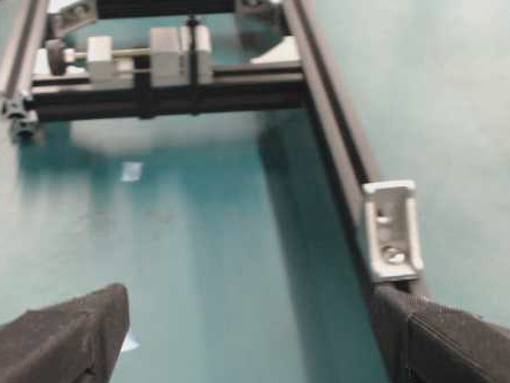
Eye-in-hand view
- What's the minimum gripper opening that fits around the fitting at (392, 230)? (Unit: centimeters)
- 1.9 cm.
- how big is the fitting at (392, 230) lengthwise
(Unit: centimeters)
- 3.7 cm.
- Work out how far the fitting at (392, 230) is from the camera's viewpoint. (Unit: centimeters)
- 27.5 cm.
